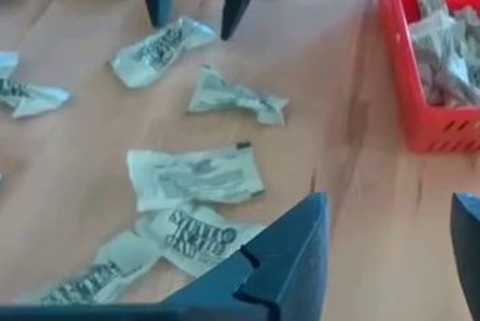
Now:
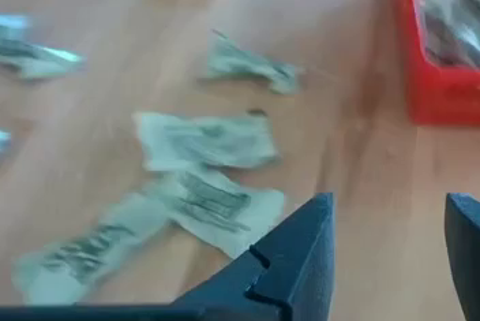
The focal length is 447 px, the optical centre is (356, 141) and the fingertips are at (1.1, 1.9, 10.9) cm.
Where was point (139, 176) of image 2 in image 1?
[130, 215]
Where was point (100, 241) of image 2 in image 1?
[94, 281]
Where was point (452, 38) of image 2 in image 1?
[442, 70]
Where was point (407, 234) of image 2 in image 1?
[390, 257]
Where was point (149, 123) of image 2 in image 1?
[139, 162]
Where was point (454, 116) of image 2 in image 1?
[442, 144]
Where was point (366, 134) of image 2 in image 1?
[350, 162]
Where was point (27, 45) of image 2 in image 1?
[17, 83]
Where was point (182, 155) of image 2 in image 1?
[171, 193]
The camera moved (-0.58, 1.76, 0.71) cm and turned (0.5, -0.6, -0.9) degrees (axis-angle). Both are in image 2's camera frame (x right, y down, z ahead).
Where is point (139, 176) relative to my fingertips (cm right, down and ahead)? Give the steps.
Same point in image 1: (130, 215)
Lens distortion: small
With the camera's turn undone = (130, 215) rotated by (-0.5, 0.6, 0.9) degrees = (134, 215)
Disparity in y = 215 − 176 = 39 px
Pixels from centre = 215 − 141 = 74 px
Depth = (focal length × move down − pixels from centre × move ahead) ÷ disparity = (447 × 1.76 − 74 × 0.71) ÷ 39 = (786.72 − 52.54) ÷ 39 = 734.18 ÷ 39 = 18.8 cm
Right of the camera = (x − centre x) × depth ÷ focal length = (139 − 356) × 18.8 ÷ 447 = -9.1 cm
Down from the camera = (y − centre y) × depth ÷ focal length = (176 − 141) × 18.8 ÷ 447 = 1.5 cm
Offset = (right, down, depth) − fingertips = (-9.1, 1.5, 18.8) − (1.1, 1.9, 10.9) = (-10.2, -0.4, 7.9) cm
Is that point where the fingertips would close? no
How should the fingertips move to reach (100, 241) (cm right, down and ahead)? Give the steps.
Same point in image 1: (94, 281)
Lens distortion: small
With the camera's turn undone = (94, 281) rotated by (-0.5, 0.6, 0.9) degrees = (97, 280)
Disparity in y = 280 − 241 = 39 px
Pixels from centre = 280 − 141 = 139 px
Depth = (focal length × move down − pixels from centre × move ahead) ÷ disparity = (447 × 1.76 − 139 × 0.71) ÷ 39 = (786.72 − 98.69) ÷ 39 = 688.03 ÷ 39 = 17.6 cm
Right of the camera = (x − centre x) × depth ÷ focal length = (100 − 356) × 17.6 ÷ 447 = -10.1 cm
Down from the camera = (y − centre y) × depth ÷ focal length = (241 − 141) × 17.6 ÷ 447 = 3.9 cm
Offset = (right, down, depth) − fingertips = (-10.1, 3.9, 17.6) − (1.1, 1.9, 10.9) = (-11.2, 2.0, 6.7) cm
Is that point where the fingertips would close? no
